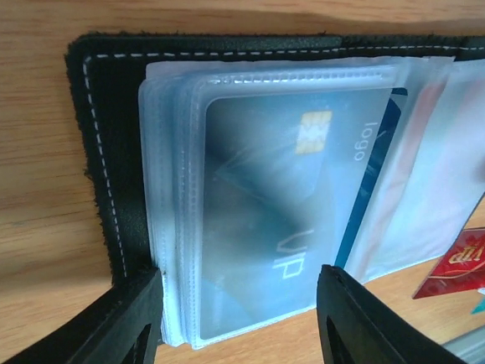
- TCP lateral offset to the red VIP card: Right 143 mm
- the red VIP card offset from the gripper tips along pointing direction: 83 mm
